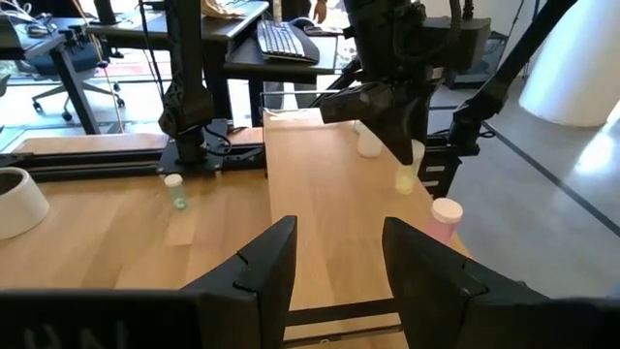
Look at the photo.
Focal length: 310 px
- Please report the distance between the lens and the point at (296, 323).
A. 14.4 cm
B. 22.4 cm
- B
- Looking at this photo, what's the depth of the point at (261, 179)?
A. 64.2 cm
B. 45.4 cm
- A
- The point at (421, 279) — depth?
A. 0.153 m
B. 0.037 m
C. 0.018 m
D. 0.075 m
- D
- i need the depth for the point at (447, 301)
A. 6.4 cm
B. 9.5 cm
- A
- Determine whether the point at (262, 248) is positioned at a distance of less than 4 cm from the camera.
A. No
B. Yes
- A
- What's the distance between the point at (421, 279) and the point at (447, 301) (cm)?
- 1.1 cm.
